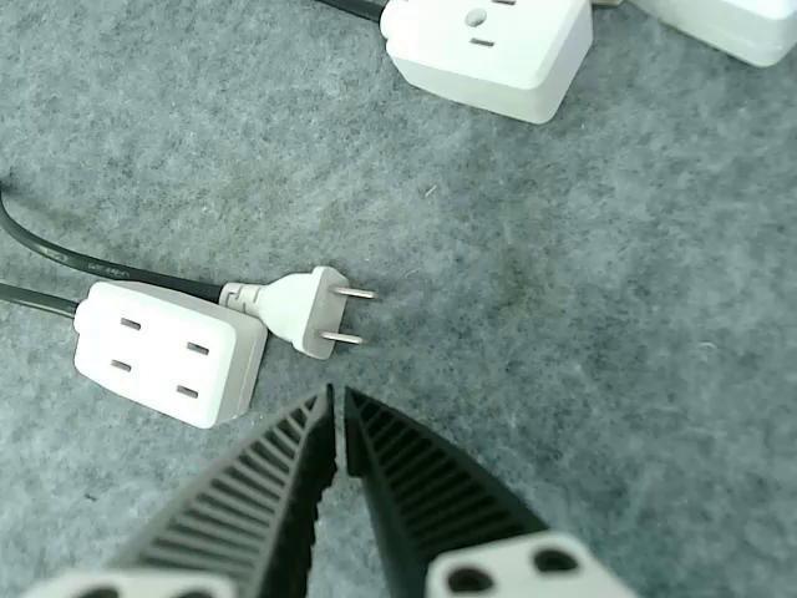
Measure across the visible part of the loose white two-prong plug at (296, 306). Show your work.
True size: about 2.2 cm
Endpoints: (278, 336), (320, 267)
Size in the image = sqrt((320 - 278)^2 + (336 - 267)^2) = 81 px
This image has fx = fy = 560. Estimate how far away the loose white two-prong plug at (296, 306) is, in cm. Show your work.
Distance = focal length * true size / size in the image = 560 * 2.2 / 81 = 15.2 cm
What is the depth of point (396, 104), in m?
0.168
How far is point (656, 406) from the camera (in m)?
0.132
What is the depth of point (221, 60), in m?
0.192
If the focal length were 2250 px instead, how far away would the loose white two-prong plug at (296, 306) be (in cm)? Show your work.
Distance = focal length * true size / size in the image = 2250 * 2.2 / 81 = 61.1 cm
